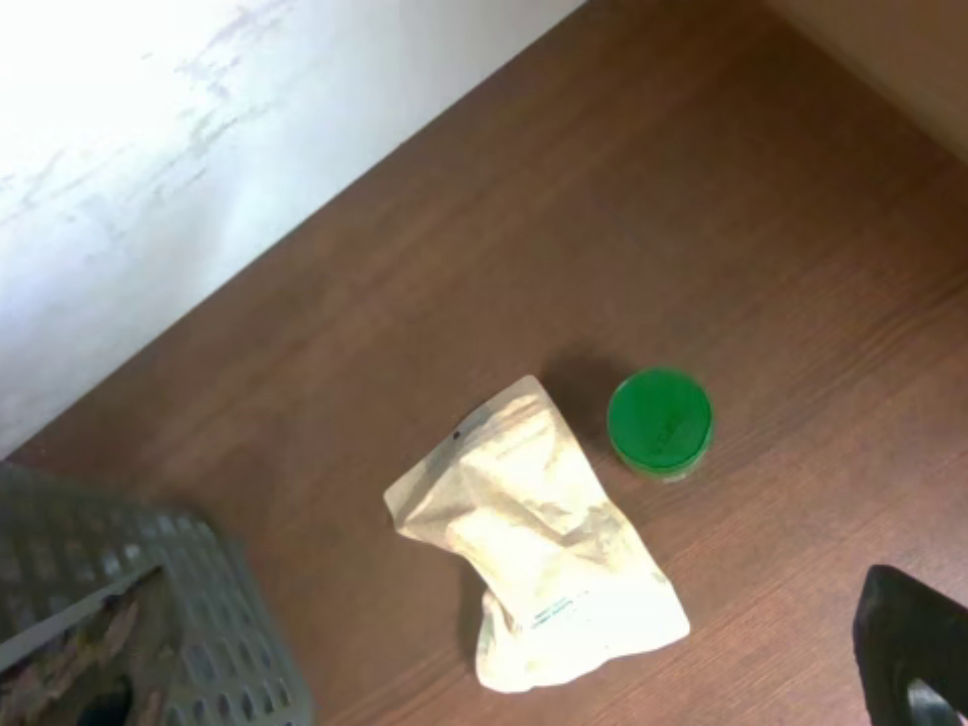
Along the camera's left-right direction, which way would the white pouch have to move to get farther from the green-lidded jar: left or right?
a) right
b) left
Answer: b
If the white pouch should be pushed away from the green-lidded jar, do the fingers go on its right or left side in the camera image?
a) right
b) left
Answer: a
